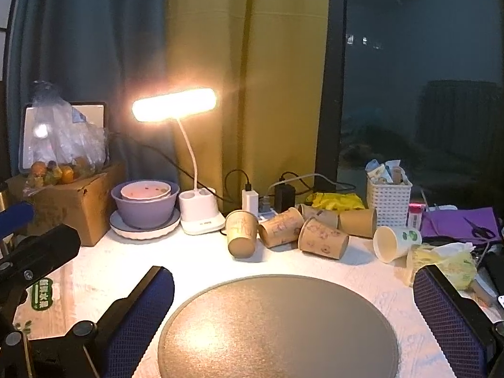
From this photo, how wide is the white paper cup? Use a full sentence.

Side to side, the width of the white paper cup is about 60 mm.

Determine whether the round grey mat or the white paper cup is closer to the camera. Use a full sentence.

Measured from the camera, the closer of the round grey mat and the white paper cup is the round grey mat.

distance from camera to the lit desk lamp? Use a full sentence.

Looking through the camera, the lit desk lamp is about 477 mm away.

